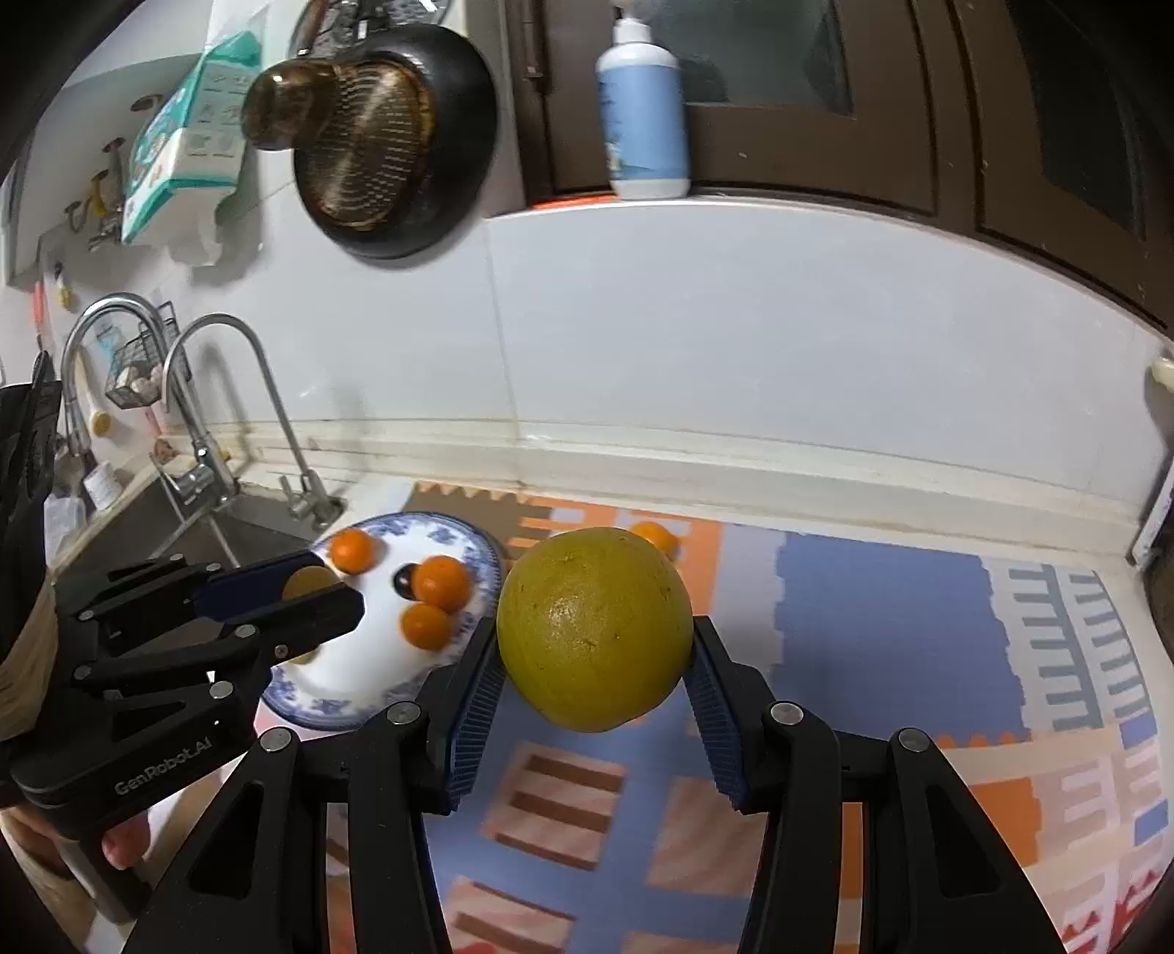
Query: Comparing closeness to the camera, which of these claims is a mistake: the yellow fruit at pixel x=593, y=610 is nearer or the small orange fruit at pixel x=442, y=584 is nearer?
A) the yellow fruit is nearer
B) the small orange fruit is nearer
Result: B
Query: If the two objects were actually the same size, which would look smaller in the image, the yellow fruit at pixel x=593, y=610 or the small orange fruit at pixel x=442, y=584?
A) the small orange fruit
B) the yellow fruit
Result: A
